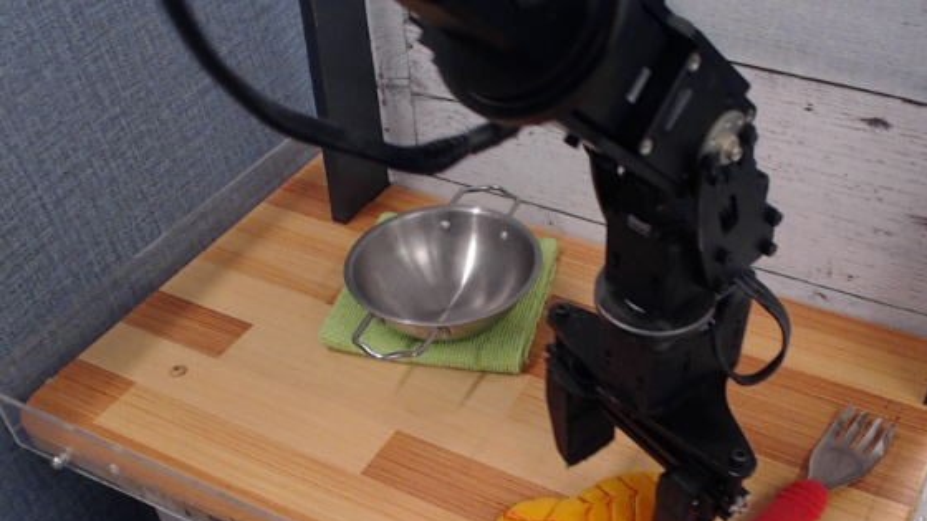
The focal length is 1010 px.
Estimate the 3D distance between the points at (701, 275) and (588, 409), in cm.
11.4
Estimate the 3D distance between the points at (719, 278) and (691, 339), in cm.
3.3
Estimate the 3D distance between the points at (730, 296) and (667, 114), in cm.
10.3
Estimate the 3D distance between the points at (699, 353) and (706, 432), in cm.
2.7
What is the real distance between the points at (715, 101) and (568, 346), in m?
0.149
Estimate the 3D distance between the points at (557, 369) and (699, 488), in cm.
7.4
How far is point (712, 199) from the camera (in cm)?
27.4
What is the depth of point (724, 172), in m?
0.270
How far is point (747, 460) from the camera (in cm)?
33.7
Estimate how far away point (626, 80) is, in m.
0.232
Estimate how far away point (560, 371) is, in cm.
38.5
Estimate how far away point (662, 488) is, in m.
0.359
